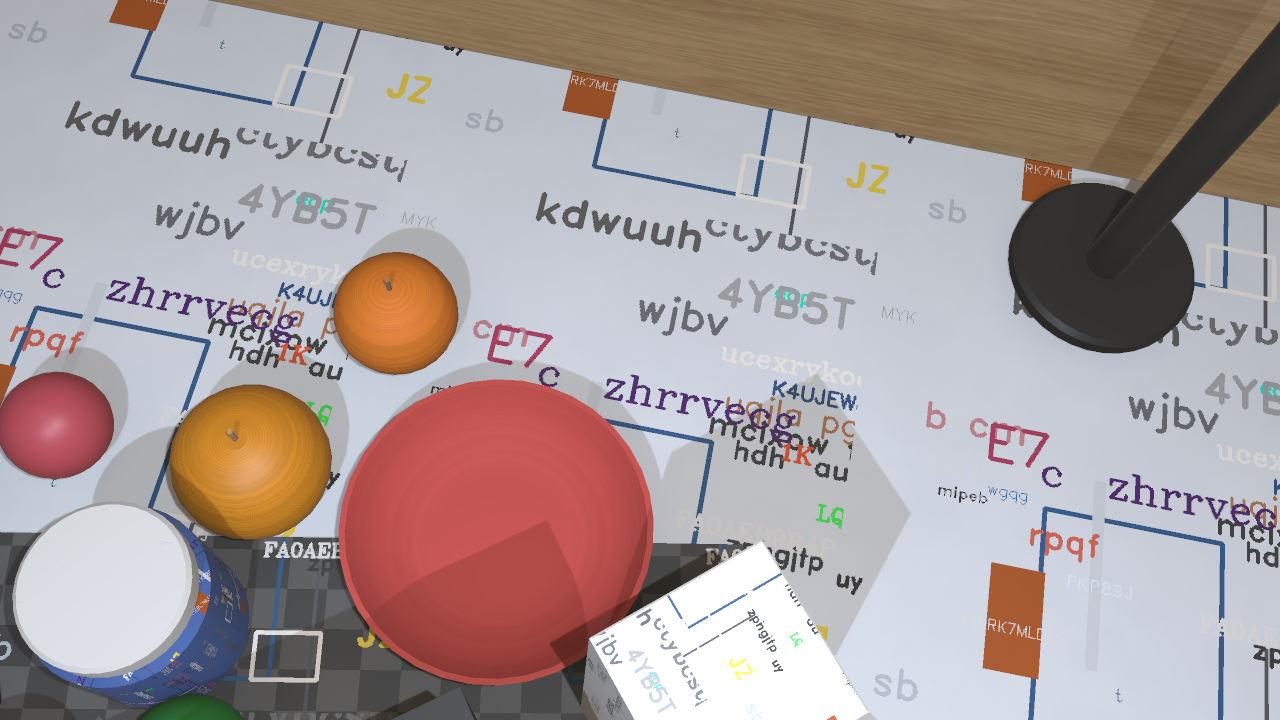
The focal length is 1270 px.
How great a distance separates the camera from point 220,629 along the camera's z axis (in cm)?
57.4

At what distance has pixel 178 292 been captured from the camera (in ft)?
2.273

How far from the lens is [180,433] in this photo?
602mm

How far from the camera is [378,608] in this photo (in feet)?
2.002

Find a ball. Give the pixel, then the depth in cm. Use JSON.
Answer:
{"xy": [55, 425], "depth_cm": 60.8}

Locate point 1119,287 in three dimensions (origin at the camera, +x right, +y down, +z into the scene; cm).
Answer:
(26.9, -4.1, 71.2)

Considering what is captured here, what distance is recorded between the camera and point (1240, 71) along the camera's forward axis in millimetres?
556

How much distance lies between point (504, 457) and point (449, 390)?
4.7 cm

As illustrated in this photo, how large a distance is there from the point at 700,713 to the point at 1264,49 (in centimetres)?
36.5

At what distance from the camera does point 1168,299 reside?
0.711 meters

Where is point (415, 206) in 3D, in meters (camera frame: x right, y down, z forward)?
(-0.128, -0.087, 0.721)

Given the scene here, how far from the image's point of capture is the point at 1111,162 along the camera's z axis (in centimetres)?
155.2

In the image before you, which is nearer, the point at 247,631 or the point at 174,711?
the point at 174,711

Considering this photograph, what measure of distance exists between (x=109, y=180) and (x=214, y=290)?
95mm

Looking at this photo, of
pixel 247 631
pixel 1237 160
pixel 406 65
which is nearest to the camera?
pixel 247 631

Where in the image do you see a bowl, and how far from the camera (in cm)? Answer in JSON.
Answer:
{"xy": [495, 531], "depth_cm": 64.7}

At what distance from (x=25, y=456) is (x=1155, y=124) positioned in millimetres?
1388

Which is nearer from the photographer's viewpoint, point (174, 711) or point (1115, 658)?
point (174, 711)

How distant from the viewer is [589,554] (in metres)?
0.644
